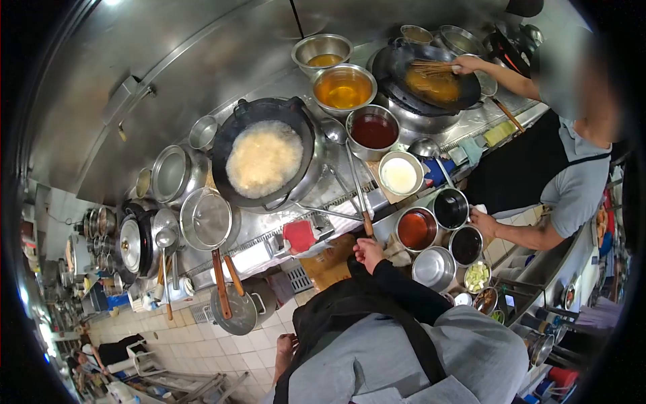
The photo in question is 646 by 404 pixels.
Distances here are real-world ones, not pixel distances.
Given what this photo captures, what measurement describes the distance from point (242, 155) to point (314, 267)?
39.04 inches

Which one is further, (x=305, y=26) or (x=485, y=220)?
(x=305, y=26)

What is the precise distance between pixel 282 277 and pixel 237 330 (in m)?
0.60

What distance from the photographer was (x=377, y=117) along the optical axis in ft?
2.33

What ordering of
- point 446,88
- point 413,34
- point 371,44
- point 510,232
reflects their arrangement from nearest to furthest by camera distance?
1. point 510,232
2. point 446,88
3. point 413,34
4. point 371,44

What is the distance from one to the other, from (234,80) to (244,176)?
2.202 ft

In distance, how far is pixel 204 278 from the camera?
83.3 centimetres

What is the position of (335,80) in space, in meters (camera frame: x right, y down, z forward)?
(0.048, -0.499, 0.743)

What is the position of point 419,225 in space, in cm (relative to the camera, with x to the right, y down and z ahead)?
(35.9, 8.8, 71.1)

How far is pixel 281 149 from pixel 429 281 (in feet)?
2.54

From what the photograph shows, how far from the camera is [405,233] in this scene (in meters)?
0.77

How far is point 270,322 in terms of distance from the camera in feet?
4.75

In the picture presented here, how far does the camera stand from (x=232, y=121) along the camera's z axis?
2.676 ft

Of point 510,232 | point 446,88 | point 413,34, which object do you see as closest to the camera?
point 510,232

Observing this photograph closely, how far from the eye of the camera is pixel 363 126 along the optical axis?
73.3 centimetres

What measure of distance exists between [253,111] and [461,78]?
0.98m

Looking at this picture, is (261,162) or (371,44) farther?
(371,44)

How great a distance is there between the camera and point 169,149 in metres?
0.87

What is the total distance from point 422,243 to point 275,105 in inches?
33.35

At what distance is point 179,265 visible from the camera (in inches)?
35.23

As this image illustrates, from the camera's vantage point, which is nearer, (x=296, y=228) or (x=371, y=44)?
(x=296, y=228)

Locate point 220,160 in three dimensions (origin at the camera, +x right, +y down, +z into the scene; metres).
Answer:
(-0.425, -0.172, 0.771)

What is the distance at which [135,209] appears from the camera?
36.20 inches
